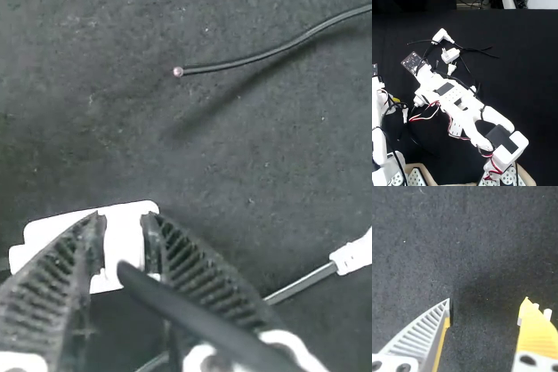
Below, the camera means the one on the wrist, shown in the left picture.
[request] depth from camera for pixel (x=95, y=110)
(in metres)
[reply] Around 0.164 metres.
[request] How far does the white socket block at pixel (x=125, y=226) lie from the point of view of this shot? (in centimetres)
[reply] Around 12.6 centimetres.
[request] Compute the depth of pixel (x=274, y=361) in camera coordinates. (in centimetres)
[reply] Around 7.6 centimetres.
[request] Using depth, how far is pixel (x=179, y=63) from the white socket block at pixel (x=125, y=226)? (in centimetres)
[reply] Around 8.1 centimetres.
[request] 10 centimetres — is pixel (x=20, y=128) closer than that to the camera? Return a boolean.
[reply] False
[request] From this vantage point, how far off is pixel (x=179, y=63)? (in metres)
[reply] Around 0.171 metres.
